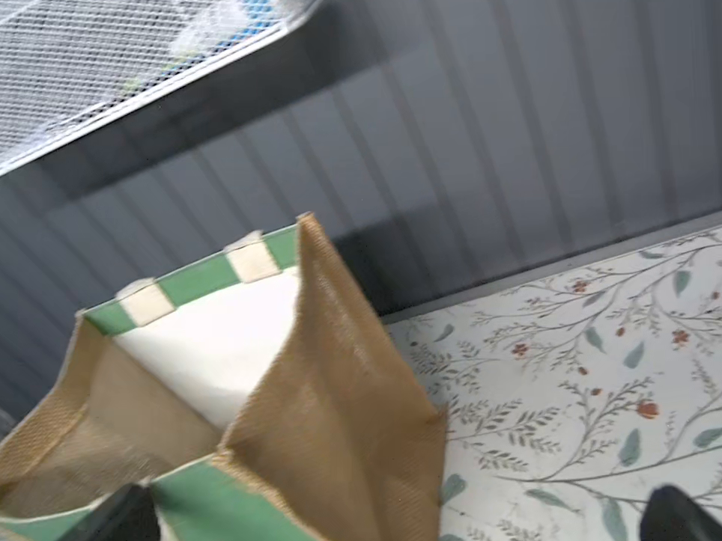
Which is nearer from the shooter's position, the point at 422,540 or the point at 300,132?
the point at 422,540

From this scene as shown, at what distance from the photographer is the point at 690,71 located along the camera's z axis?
1.385 ft

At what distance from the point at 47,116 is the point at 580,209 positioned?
1.626 ft

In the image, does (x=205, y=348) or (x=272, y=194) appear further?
(x=272, y=194)

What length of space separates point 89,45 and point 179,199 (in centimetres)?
21.7

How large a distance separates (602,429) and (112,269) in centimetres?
58.0

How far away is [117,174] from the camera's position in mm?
576

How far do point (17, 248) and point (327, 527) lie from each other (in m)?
0.562

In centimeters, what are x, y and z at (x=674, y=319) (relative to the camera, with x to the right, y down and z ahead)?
(28.8, 4.1, 44.2)

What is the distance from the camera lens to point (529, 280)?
562 millimetres

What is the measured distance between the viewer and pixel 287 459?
28.9cm

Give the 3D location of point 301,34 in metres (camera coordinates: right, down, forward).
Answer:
(-0.053, -0.202, 0.452)

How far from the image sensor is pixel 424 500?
1.342 ft

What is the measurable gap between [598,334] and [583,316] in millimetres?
27

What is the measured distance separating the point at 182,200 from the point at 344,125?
21.2cm

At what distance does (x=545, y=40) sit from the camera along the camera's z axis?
1.392 feet

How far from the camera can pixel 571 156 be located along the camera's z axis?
0.485 metres

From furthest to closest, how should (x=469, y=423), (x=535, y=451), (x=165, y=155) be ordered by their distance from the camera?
(x=165, y=155) > (x=469, y=423) > (x=535, y=451)

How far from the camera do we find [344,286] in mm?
373

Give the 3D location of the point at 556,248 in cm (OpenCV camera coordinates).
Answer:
(22.2, -2.4, 55.1)

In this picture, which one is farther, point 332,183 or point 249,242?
point 332,183

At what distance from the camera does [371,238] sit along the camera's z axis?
22.73 inches

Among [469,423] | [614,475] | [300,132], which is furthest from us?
[300,132]
